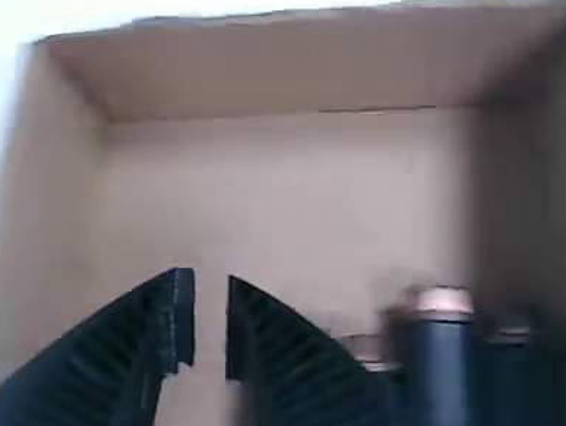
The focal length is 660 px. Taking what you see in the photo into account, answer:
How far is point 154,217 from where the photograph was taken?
0.210 meters

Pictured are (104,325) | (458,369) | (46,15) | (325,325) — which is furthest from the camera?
(46,15)

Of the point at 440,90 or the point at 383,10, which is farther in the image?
the point at 440,90

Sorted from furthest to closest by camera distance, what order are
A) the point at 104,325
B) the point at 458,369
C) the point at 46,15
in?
1. the point at 46,15
2. the point at 458,369
3. the point at 104,325

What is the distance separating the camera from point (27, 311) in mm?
188

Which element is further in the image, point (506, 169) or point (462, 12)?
point (506, 169)

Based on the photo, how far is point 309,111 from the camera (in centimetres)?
21.2

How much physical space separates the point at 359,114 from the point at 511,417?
98 mm

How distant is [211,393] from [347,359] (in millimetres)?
90

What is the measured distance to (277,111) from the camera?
21.4 centimetres

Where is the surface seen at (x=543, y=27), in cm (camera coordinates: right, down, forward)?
(6.5, -4.6, 16.9)

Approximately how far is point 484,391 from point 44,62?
152mm

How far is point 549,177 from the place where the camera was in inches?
6.86

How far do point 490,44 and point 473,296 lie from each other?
0.068 m

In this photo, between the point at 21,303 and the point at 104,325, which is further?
the point at 21,303

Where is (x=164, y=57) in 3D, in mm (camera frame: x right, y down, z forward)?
(-35, -46, 193)

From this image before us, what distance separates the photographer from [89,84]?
0.692ft

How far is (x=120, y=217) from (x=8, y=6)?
0.360 ft

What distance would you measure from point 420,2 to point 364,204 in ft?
0.198

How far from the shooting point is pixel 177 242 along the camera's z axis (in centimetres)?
20.6

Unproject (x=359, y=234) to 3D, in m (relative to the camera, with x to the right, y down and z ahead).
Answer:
(0.022, 0.006, 0.196)

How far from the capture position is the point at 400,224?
0.639 feet

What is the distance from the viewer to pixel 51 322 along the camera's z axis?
0.657ft
